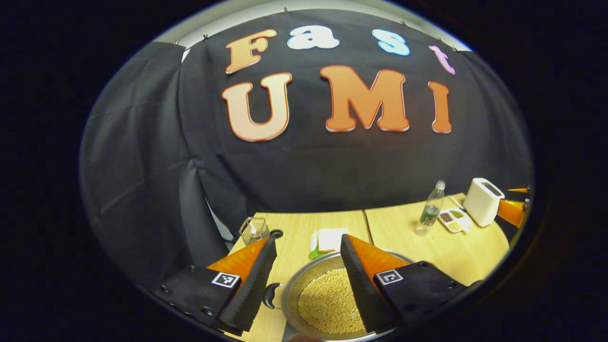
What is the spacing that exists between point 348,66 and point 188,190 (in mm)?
865

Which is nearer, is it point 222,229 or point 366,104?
point 366,104

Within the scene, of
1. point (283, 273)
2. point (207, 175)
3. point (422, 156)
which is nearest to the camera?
point (283, 273)

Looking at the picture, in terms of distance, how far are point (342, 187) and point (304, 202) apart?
186mm

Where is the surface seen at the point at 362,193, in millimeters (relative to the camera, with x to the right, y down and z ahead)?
(251, 99, 602)

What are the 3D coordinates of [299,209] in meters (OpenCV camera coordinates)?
(-0.020, 0.198, 0.688)

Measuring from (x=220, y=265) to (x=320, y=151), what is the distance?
1.672 ft

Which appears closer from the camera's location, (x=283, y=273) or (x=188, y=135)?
(x=283, y=273)

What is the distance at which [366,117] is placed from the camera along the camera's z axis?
45.5cm

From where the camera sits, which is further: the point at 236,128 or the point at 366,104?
the point at 236,128

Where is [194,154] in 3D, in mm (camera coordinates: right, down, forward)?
(-522, -100, 573)

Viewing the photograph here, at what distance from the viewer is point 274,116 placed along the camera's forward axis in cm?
49.7

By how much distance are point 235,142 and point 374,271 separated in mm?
636

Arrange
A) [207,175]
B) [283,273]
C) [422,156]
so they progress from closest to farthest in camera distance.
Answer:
1. [283,273]
2. [422,156]
3. [207,175]

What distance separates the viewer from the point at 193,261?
458 millimetres

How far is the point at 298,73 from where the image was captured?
1.354 feet

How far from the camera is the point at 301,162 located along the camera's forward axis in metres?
0.57

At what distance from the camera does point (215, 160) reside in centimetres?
61.0

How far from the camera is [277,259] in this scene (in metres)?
0.41

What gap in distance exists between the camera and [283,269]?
0.37 meters

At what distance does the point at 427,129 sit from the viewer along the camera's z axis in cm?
40.2

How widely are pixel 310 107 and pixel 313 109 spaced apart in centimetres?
1.4

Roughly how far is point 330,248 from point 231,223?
0.56 meters
